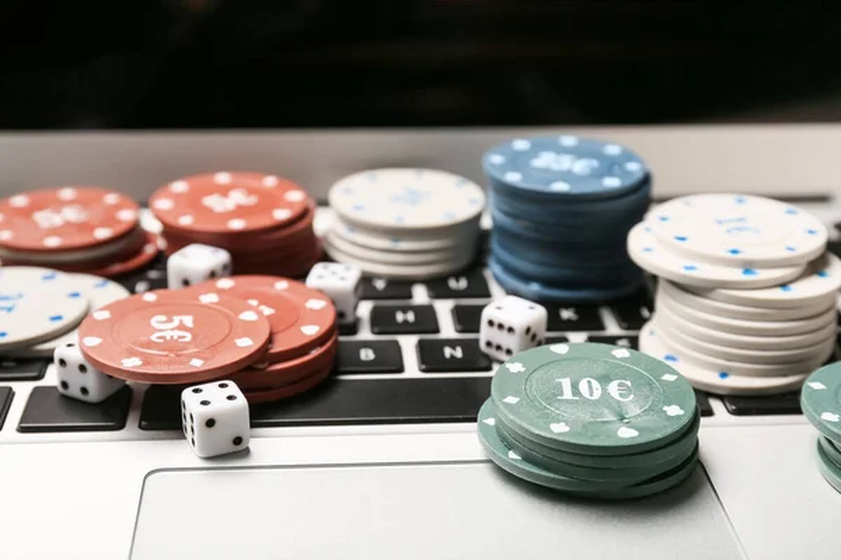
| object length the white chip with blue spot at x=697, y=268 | 3.5 cm |
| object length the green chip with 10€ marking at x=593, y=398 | 3.9 cm |
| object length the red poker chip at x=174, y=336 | 3.8 cm |
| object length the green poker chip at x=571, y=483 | 3.8 cm |
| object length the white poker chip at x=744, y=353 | 3.7 cm |
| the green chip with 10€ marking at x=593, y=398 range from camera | 30.9 cm |
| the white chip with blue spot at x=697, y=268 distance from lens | 33.2 cm |
